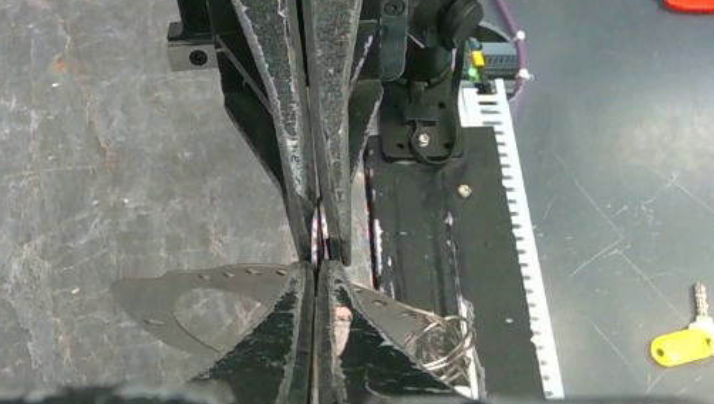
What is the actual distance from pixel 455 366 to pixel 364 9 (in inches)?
12.89

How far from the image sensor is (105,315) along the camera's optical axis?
0.443m

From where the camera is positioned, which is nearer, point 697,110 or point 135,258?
point 135,258

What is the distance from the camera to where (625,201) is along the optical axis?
52.3 centimetres

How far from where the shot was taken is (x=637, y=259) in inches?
19.73

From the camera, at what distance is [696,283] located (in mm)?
496

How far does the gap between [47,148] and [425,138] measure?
314 millimetres

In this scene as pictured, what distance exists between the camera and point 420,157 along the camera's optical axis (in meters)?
0.513

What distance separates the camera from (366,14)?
18.4 cm

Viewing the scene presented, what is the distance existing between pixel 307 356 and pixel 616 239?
46.7cm

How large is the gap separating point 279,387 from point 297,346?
1.7cm

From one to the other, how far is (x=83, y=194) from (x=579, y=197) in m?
0.406

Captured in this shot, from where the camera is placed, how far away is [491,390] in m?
0.447

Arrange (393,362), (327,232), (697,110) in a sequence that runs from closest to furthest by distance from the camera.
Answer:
1. (393,362)
2. (327,232)
3. (697,110)

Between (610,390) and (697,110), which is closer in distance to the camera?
(610,390)

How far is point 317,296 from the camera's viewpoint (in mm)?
124

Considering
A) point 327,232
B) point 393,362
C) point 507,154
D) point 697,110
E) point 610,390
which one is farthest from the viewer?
point 697,110

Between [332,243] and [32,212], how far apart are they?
0.409m

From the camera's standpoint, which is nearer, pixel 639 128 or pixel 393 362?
pixel 393 362

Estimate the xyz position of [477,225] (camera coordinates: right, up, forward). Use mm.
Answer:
(96, -19, 499)

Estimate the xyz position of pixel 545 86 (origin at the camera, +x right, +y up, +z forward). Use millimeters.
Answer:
(170, 105, 565)

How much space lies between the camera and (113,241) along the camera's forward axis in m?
0.467

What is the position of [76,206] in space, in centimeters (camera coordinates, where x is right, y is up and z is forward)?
(-22.3, -0.4, 47.5)
